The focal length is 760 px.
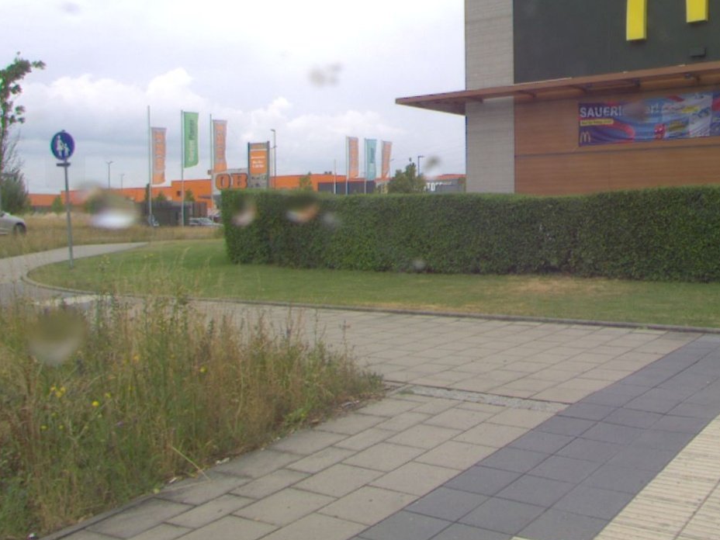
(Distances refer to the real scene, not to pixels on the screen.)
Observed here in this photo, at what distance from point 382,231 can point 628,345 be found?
849 centimetres

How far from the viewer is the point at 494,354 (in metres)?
6.66

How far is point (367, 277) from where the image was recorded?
45.3ft

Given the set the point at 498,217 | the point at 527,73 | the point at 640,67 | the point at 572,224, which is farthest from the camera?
the point at 527,73

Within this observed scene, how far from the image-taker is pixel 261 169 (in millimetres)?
66148

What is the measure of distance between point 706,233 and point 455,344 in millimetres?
5199

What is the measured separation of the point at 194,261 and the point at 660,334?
46.4 ft

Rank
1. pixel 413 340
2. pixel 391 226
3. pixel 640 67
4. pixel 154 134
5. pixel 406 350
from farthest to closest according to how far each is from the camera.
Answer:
1. pixel 154 134
2. pixel 640 67
3. pixel 391 226
4. pixel 413 340
5. pixel 406 350

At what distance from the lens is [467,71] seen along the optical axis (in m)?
20.3

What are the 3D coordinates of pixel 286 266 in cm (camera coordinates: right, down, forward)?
(-150, -9, 1699)

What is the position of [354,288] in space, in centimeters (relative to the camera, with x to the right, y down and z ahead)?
(-5, 27, 1227)

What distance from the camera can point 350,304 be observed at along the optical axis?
10213mm

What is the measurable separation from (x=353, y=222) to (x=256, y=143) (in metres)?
52.6

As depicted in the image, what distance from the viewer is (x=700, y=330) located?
6.90 metres

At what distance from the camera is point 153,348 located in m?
4.88

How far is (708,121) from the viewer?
621 inches

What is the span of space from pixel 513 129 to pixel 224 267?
26.1 feet

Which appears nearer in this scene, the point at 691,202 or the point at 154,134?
the point at 691,202

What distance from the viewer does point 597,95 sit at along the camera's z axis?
57.8 ft

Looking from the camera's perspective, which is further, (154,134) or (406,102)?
(154,134)

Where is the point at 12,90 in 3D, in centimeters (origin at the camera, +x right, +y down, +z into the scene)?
(-1079, -554, 2661)

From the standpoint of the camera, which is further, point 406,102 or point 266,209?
point 406,102

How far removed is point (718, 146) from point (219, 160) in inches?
2239
